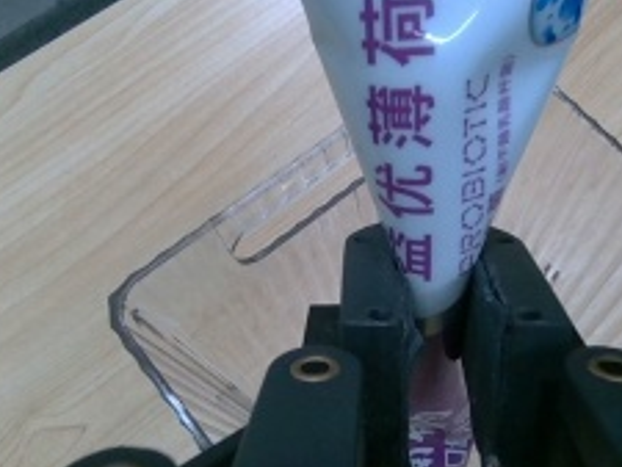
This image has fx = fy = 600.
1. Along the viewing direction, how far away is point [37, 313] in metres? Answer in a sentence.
It's roughly 0.255 meters from the lens.
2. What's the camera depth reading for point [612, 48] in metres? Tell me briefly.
Close to 0.288 meters.
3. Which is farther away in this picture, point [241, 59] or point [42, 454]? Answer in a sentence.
Point [241, 59], it's more distant.
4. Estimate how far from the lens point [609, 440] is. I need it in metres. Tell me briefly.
Roughly 0.058 meters.
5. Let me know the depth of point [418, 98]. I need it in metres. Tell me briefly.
Somewhere near 0.064 meters.
